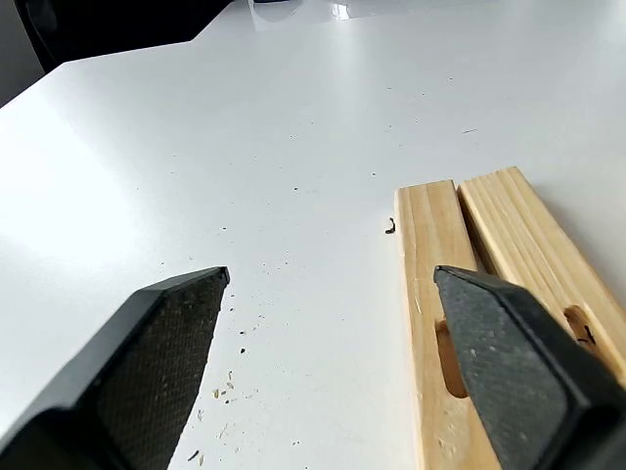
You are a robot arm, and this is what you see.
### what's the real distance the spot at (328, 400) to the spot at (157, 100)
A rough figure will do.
16 inches or so.

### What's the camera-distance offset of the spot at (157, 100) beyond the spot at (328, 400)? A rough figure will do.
9 inches more distance.

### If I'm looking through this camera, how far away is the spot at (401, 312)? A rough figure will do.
6 inches, roughly.

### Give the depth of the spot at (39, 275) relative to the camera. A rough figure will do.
That's 8 inches.

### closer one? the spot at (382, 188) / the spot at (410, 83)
The spot at (382, 188).

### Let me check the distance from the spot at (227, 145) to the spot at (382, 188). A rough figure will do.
About 6 inches apart.

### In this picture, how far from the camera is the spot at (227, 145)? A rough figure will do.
Estimated at 11 inches.

